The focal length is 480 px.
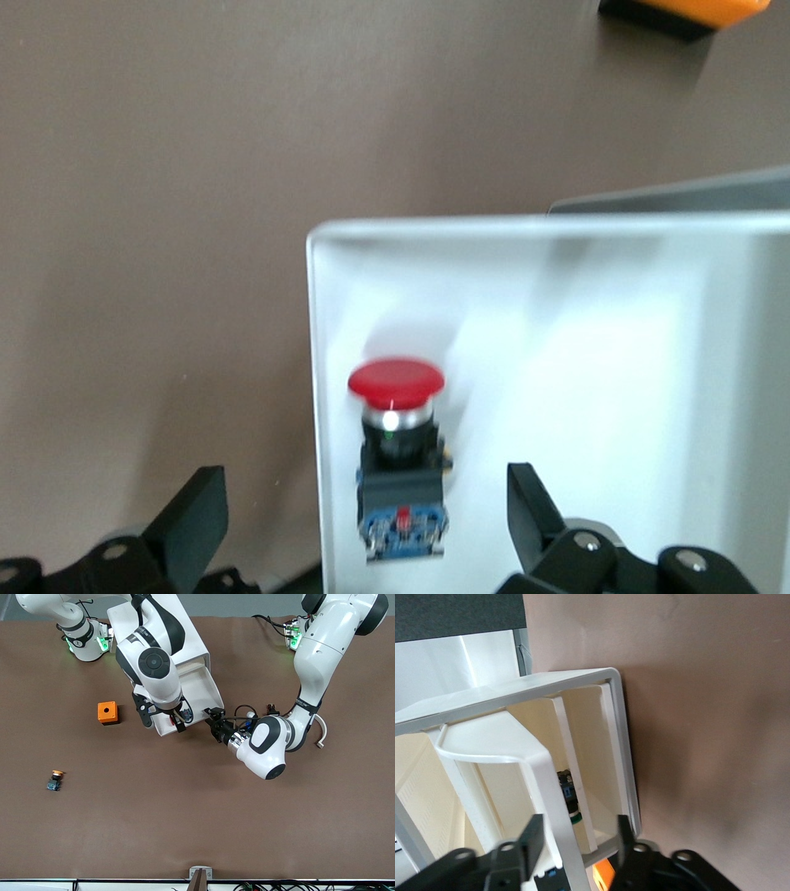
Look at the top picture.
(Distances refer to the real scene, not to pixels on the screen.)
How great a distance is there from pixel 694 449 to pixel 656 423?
0.023m

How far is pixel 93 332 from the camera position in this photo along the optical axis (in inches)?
13.54

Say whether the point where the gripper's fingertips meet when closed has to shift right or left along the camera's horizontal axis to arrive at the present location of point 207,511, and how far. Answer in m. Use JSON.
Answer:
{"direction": "left", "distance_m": 0.043}

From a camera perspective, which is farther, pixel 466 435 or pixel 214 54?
pixel 214 54

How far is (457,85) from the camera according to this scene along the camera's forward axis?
0.335 m

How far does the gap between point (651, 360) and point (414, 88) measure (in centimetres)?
23.5

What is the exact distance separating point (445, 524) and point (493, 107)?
0.275 metres

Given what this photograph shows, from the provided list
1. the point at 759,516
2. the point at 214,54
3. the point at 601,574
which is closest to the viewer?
the point at 601,574

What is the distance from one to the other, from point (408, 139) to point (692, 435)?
9.79 inches

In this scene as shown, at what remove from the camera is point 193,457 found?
368mm

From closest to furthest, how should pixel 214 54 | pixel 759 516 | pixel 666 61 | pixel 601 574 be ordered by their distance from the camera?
pixel 601 574 → pixel 759 516 → pixel 214 54 → pixel 666 61

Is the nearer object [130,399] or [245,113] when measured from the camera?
[245,113]

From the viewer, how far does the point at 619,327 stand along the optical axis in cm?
20.7

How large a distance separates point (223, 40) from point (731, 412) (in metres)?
0.363

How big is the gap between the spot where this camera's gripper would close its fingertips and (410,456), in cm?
3.1

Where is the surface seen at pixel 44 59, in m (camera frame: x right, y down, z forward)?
(-0.230, -0.155, 0.309)

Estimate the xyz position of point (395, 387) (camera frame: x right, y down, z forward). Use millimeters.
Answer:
(-1, 33, 179)

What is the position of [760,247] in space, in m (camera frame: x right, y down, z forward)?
(0.152, -0.021, 0.198)

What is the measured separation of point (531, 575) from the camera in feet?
0.289

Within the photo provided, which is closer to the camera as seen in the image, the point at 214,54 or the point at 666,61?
the point at 214,54

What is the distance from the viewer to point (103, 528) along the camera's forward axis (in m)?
0.371

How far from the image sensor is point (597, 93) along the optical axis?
1.127ft

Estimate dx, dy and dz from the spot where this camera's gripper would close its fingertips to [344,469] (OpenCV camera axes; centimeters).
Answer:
(-1.3, 1.6, 4.7)

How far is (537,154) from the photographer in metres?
0.348

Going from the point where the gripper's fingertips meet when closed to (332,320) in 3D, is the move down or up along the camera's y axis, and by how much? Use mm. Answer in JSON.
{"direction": "up", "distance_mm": 51}

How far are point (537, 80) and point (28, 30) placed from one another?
0.339 meters

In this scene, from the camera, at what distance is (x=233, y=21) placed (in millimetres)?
315
